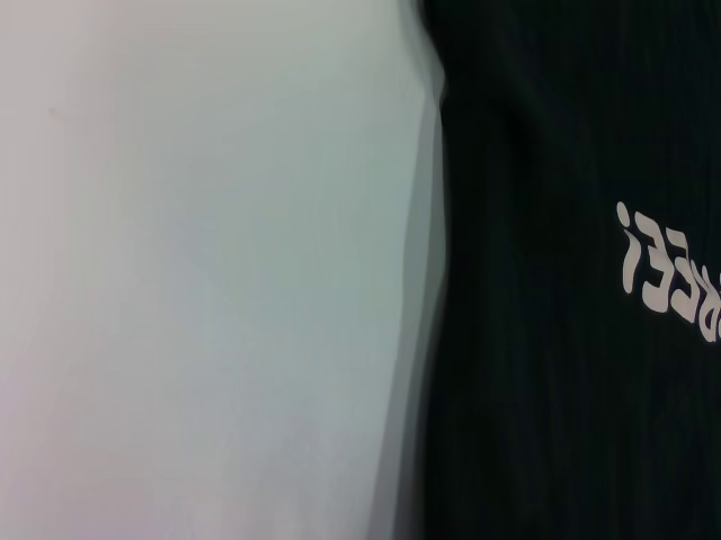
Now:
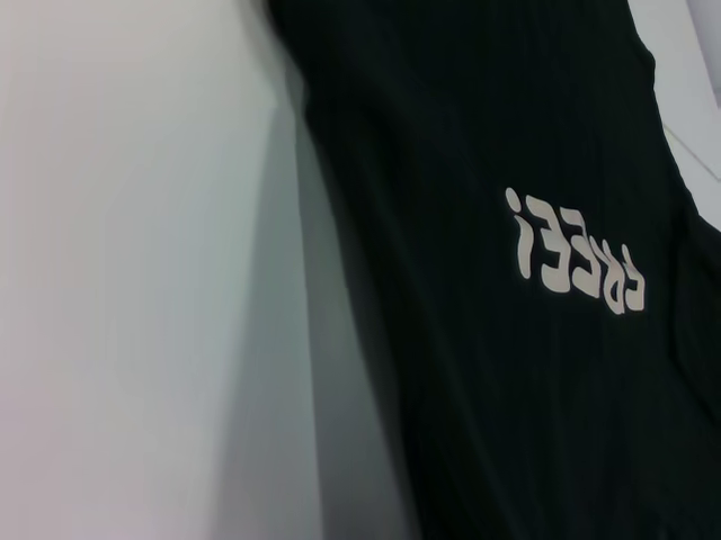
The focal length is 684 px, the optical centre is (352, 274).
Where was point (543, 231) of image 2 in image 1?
[650, 248]
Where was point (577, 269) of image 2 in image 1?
[677, 291]
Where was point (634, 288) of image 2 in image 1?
out of view
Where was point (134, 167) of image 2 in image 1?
[300, 145]
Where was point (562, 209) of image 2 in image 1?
[668, 230]
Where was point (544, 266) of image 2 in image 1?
[646, 283]
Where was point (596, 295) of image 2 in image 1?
[691, 320]
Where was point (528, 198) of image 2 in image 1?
[637, 215]
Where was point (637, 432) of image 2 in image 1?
[714, 461]
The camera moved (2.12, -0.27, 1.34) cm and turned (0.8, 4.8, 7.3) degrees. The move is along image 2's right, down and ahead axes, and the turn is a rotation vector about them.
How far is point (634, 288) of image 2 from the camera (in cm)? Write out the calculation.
Same point in image 1: out of view, so can't triangulate
Estimated depth ~ 43.6 cm
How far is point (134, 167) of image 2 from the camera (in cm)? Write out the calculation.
Same point in image 1: (300, 145)
Lens distortion: small
Without the rotation = (300, 145) rotated by (-0.8, -4.8, -7.3) degrees = (227, 165)
Shift in x = 227 - 134 = 93 px
Pixels from centre = 227 - 352 = -125 px
Depth = (focal length * move right - pixels from centre * move ahead) / shift = (684 * 2.12 - (-125) * 1.34) / 93 = (1450.08 - (-167.5)) / 93 = 1617.58 / 93 = 17.4 cm
